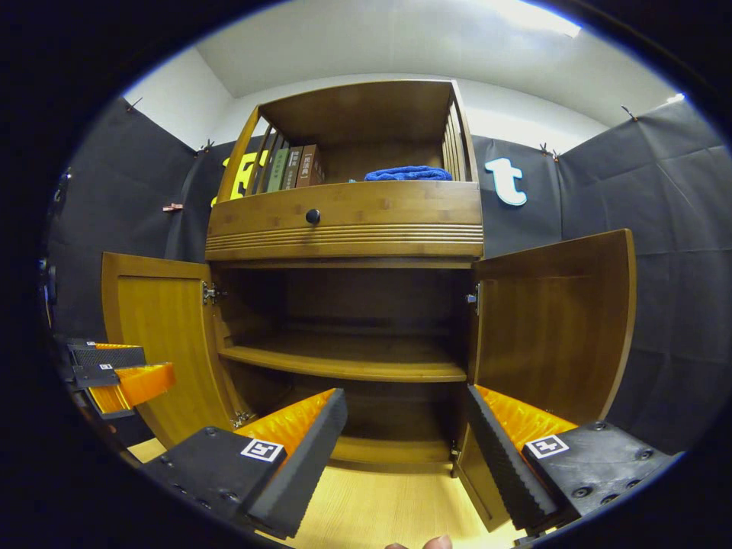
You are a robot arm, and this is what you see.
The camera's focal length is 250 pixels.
The z-distance from the camera to the spot at column 438, row 250 is 36 centimeters.
The spot at column 344, row 289 has a depth from the camera of 77 centimeters.
The z-distance from the camera to the folded blue cloth @ column 409, row 174 is 47 centimeters.
Taking the spot at column 277, row 220 as the reference, the spot at column 258, row 331 is farther away by 21 centimeters.
The distance between the lens and the spot at column 465, row 245 is 36 centimeters.
From the lens, the spot at column 394, row 425 is about 57 centimeters away.
From the lens, the spot at column 456, row 197 is about 37 centimeters away.
